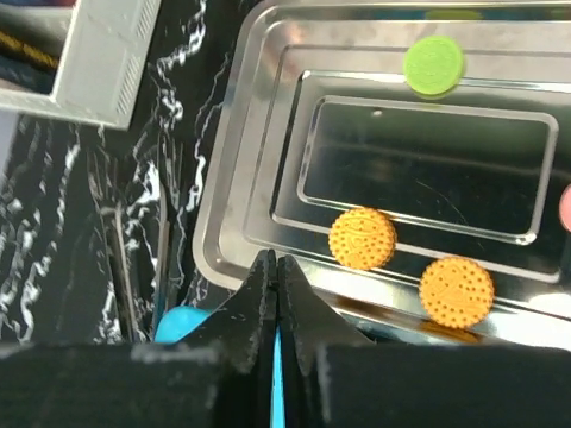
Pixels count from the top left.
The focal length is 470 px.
[request] Now determine: point (129, 426) or point (358, 12), which is farther from the camera?
[reply] Looks like point (358, 12).
[request] Give the depth of point (49, 189) relative to the camera.
[reply] About 51.9 cm.
[request] what depth is point (56, 48) at
[reply] It's about 47.9 cm away.
[request] Looking at this photo, what's the depth of point (510, 25)?
[reply] 32.9 cm from the camera.
